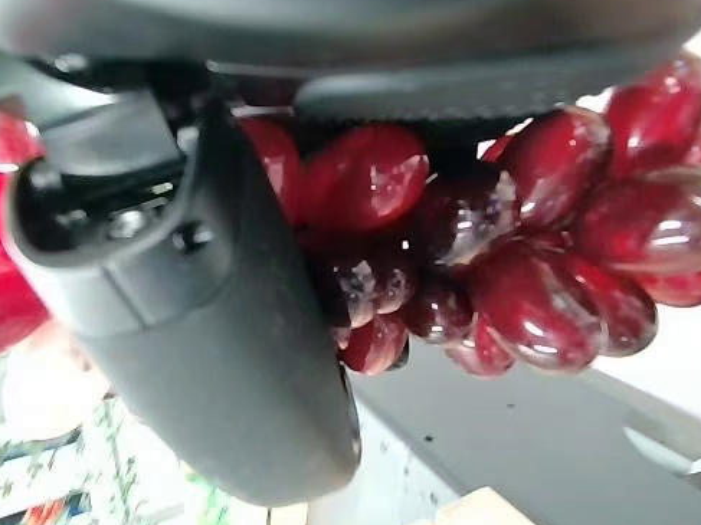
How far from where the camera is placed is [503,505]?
41.5cm

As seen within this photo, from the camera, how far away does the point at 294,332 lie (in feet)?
0.21

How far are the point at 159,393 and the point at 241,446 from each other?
17 mm

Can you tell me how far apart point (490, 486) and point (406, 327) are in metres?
0.46

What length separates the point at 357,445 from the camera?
0.292ft

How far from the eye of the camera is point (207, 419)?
2.46 inches

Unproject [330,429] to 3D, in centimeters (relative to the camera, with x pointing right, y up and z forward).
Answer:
(-0.4, -3.0, 7.6)

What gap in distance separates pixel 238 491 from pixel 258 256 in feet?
0.16

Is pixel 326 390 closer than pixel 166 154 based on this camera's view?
No

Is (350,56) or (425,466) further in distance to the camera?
(425,466)

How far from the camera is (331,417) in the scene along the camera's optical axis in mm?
76

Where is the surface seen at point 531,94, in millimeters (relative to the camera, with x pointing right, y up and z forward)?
(23, 22, 59)

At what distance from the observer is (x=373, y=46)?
0.05m

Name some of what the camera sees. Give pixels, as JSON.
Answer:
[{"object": "grapes", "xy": [539, 245]}]

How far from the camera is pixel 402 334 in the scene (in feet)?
0.33

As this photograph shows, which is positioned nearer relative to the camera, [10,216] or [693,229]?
[10,216]

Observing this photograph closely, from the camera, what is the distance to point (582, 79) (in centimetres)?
5.7
